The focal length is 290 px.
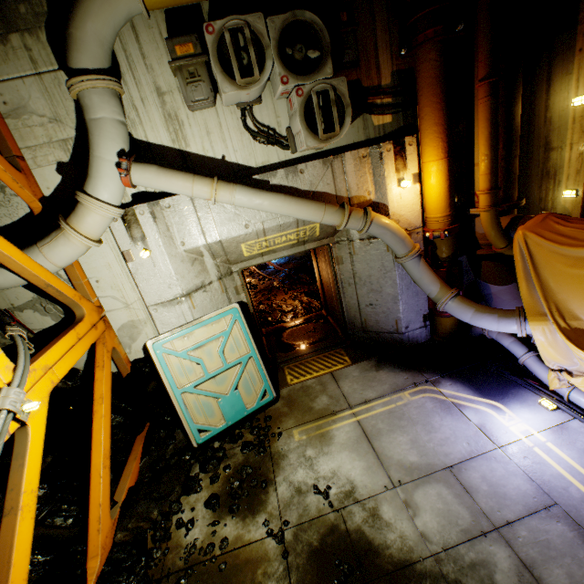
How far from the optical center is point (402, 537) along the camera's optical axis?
324 cm

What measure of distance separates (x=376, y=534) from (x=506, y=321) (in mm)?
3487

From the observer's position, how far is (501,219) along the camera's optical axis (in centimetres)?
503

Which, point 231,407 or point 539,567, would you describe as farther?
point 231,407

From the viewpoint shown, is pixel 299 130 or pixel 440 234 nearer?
pixel 299 130

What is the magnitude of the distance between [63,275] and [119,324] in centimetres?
119

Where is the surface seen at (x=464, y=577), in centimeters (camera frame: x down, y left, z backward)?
(277, -167, -284)

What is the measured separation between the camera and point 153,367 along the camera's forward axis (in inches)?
220

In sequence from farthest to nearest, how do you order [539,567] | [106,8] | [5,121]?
[5,121], [106,8], [539,567]

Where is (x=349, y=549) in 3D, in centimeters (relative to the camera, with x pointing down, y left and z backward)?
(287, -64, -325)

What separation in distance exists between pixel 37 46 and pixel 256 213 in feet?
11.8

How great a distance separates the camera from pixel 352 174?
502 cm

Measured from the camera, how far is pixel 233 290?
18.8 feet

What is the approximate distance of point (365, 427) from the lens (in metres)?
4.67

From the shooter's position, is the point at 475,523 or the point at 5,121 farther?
the point at 5,121

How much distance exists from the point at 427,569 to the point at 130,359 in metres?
5.42

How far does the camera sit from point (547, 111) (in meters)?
4.88

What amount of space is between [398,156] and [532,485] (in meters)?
4.97

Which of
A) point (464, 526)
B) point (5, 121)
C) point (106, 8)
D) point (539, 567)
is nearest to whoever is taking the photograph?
point (539, 567)

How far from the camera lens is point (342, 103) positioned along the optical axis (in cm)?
438

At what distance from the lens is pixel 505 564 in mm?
2852

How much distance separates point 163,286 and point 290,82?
3649 millimetres

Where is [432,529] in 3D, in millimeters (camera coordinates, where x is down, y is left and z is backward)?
(2638, -1564, -3240)
